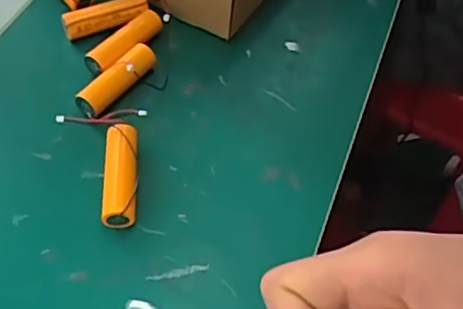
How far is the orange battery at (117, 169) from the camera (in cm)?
40.9
